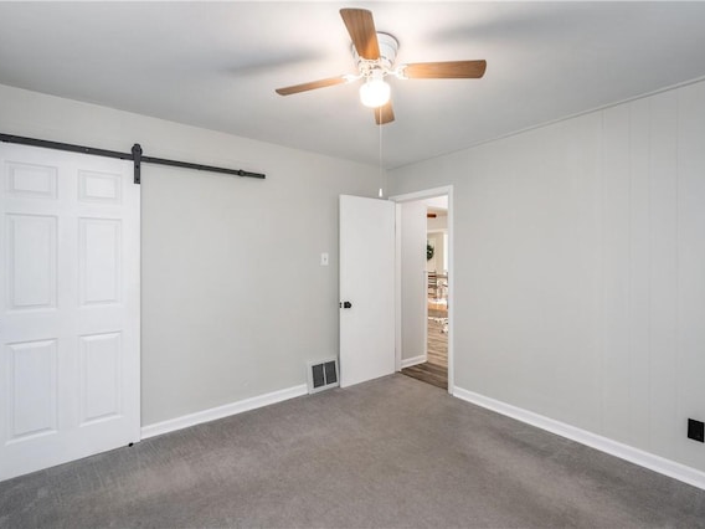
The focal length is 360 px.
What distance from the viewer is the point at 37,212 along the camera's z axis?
241 cm

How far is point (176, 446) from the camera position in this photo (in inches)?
107

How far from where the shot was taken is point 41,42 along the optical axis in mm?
1897

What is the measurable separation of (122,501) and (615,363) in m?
3.35

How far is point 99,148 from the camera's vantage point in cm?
265

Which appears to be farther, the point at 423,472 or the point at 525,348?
the point at 525,348

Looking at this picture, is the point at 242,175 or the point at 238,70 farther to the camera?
the point at 242,175

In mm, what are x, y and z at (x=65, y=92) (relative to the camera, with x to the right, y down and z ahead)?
(-1928, -1154, 2453)

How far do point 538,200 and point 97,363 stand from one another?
3.65 m

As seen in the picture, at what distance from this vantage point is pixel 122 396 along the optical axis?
8.92 feet

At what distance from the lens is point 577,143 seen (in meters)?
2.76

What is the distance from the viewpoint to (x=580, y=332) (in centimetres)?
276

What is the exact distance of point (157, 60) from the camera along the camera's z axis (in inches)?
80.4

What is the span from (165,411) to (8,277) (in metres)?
1.44

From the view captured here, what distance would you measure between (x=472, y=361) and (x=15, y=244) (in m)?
3.72

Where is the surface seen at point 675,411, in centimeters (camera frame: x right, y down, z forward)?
(210, 95, 230)

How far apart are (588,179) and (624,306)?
0.97m

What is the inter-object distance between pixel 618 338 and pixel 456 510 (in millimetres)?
1680

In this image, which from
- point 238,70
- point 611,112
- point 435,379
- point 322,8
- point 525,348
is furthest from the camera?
point 435,379

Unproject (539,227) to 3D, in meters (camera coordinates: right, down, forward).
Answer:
(1.58, -0.31, 3.02)

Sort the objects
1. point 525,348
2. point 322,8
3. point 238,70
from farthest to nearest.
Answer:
point 525,348 > point 238,70 > point 322,8

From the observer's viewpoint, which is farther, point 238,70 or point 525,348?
point 525,348

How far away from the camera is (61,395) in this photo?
2501 mm
